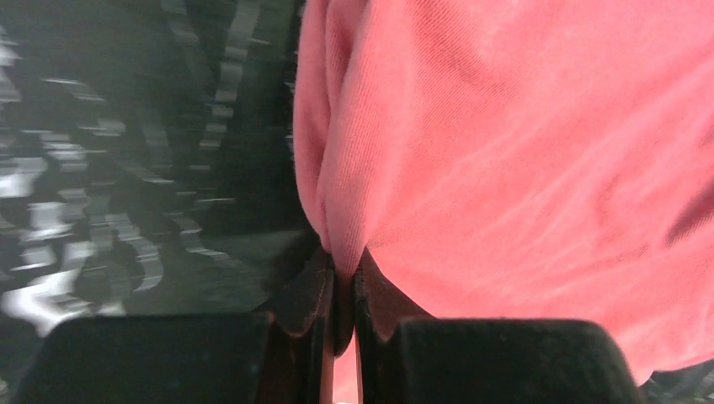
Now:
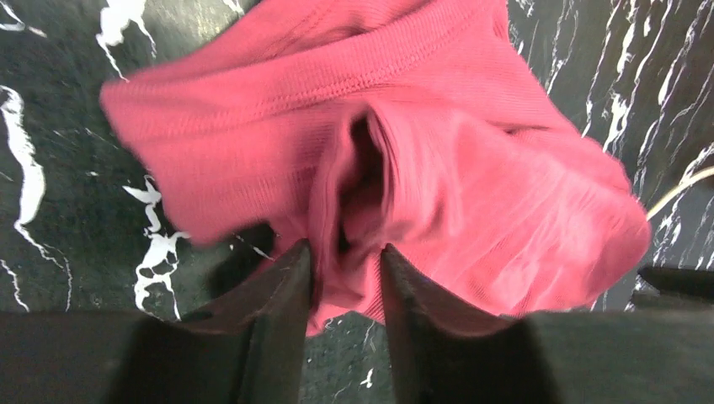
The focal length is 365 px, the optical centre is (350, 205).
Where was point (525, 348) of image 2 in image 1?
on the gripper
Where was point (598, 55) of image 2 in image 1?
out of view
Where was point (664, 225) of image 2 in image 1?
out of view
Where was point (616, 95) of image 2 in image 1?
out of view
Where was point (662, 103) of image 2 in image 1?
out of view
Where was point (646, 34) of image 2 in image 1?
out of view
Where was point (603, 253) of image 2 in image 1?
out of view
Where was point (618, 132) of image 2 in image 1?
out of view
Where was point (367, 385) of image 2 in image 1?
out of view
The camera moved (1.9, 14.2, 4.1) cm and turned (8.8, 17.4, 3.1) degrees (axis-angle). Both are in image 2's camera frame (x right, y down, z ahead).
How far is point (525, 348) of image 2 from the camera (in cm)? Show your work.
In image 1: it moves with the camera, so can't triangulate
Estimated depth: about 3.9 cm
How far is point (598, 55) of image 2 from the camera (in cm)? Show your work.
In image 1: out of view, so can't triangulate
Estimated depth: about 24.0 cm
